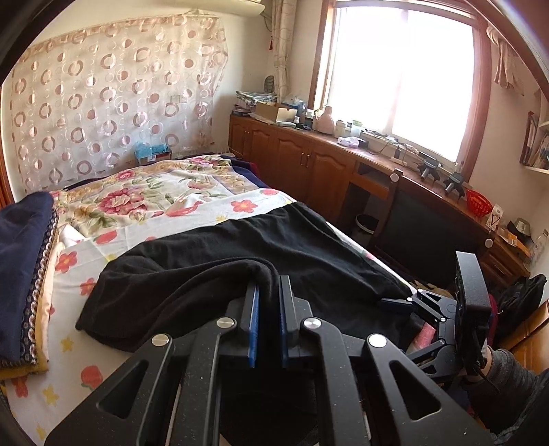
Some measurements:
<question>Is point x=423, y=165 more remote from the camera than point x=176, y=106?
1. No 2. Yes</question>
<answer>1.</answer>
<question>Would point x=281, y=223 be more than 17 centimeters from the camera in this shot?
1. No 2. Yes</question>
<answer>2.</answer>
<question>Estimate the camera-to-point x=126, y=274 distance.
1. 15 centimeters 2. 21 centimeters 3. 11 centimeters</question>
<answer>2.</answer>
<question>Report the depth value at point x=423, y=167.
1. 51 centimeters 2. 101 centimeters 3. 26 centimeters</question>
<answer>2.</answer>
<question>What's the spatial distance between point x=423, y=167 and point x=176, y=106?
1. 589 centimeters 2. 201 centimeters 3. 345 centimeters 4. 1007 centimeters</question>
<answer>2.</answer>
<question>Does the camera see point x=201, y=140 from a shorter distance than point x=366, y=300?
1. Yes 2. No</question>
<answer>2.</answer>
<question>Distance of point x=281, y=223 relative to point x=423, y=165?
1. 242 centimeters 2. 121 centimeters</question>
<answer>2.</answer>
